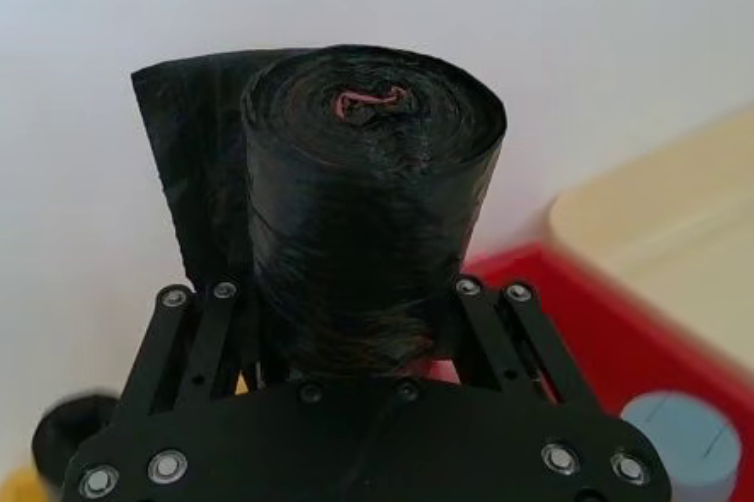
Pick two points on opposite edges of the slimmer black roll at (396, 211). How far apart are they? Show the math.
Actual size ≈ 4.6 cm
Endpoints: (249, 211), (477, 211)
Size in pixels = 477 − 249 = 228 px
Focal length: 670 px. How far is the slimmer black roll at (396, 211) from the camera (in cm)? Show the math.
Distance from the camera = focal length × actual size ÷ size in pixels = 670 × 4.6 ÷ 228 = 13.5 cm
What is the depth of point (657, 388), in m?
0.380
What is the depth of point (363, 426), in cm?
11.1
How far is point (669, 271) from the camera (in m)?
0.527
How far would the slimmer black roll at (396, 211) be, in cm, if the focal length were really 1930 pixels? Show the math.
Distance from the camera = focal length × actual size ÷ size in pixels = 1930 × 4.6 ÷ 228 = 38.9 cm
